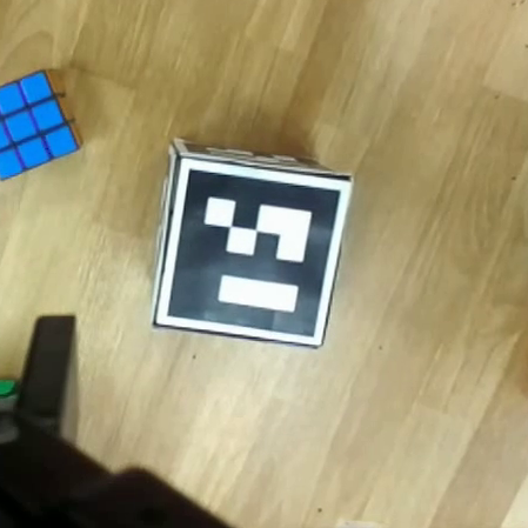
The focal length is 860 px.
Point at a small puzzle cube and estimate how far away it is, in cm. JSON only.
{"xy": [20, 119], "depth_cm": 28.5}
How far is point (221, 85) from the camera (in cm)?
31.2
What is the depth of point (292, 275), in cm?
26.0
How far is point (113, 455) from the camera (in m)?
0.343
